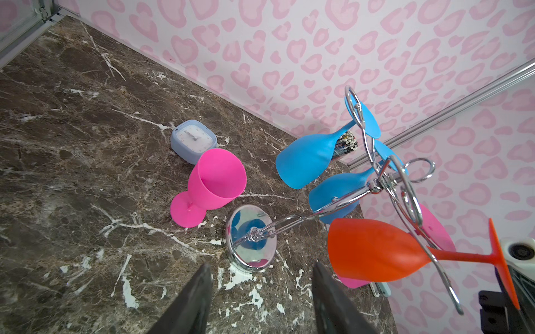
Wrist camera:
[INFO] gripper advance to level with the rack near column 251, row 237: 25.7cm
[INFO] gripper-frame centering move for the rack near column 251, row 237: Left 1.6cm, down 24.0cm
